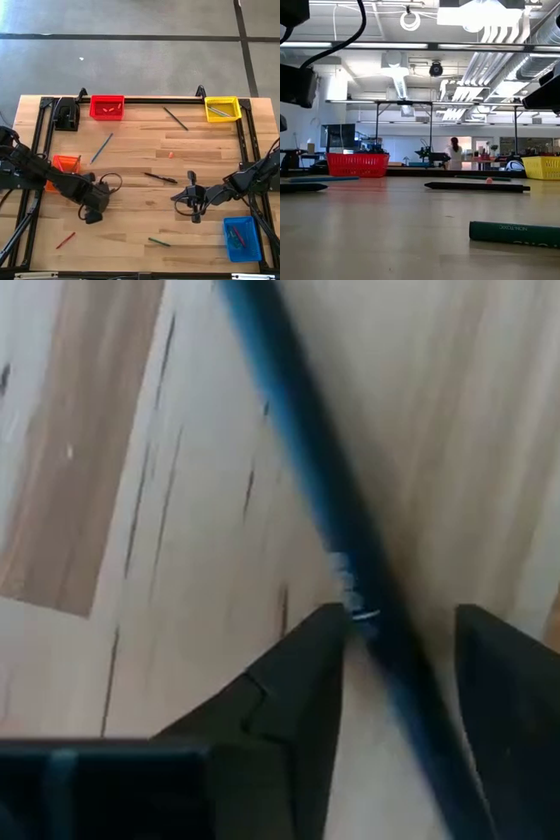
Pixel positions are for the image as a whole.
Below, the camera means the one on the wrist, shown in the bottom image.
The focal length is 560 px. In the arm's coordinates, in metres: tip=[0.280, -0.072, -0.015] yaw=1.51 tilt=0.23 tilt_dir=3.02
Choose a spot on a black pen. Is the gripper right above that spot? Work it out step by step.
Black pen: pixel (302, 447)
Where the gripper would land: (407, 633)
Offset right in the image ≈ -0.020 m
Offset up in the image ≈ 0.036 m
Image right, in the arm's axes = (cos(yaw), sin(yaw)) = (cos(1.51), sin(1.51)) = (0.061, 0.998)
Image up, in the arm's axes = (-sin(yaw), cos(yaw)) = (-0.998, 0.061)
Move = offset right * image right + offset up * image up = -0.020 * (0.061, 0.998) + 0.036 * (-0.998, 0.061) = (-0.037, -0.018) m
New position = tip + move = (0.280, -0.072) + (-0.037, -0.018) = (0.243, -0.090) m
Length of the move = sqrt((-0.037)^2 + (-0.018)^2) = 0.041 m
Lined up (within 0.02 m)? 0.041 >= 0.02, so no
